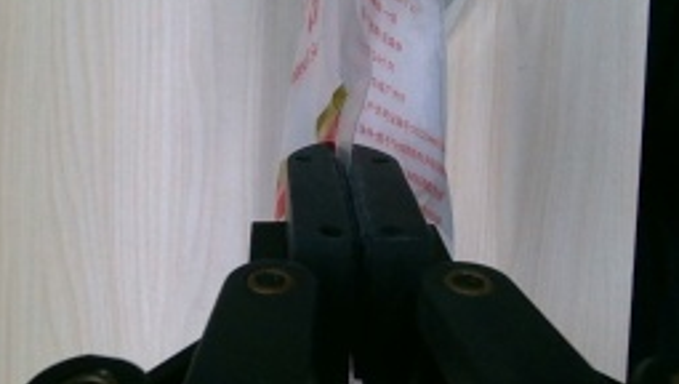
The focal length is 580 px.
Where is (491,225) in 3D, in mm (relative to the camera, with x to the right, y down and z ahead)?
(88, 20, 344)

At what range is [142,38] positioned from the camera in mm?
378

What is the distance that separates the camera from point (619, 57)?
33.0 cm

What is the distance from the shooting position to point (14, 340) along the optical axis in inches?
15.71

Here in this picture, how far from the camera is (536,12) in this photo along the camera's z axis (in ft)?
1.10

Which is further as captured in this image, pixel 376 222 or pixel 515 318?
pixel 376 222

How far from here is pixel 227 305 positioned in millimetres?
71

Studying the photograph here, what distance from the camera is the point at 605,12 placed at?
13.03 inches

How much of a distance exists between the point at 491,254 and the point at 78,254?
0.27 m

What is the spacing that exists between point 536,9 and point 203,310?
0.27 meters

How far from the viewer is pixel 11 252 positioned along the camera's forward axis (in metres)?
0.40

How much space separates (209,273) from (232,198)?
52 mm

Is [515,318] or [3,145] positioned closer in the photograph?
[515,318]

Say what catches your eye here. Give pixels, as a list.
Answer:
- film (376,36)

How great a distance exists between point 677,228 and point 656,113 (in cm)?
8.1

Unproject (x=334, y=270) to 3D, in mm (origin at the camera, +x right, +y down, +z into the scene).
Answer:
(-1, 12, 87)

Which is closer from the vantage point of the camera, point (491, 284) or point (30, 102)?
point (491, 284)

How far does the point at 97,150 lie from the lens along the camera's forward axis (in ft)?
1.26
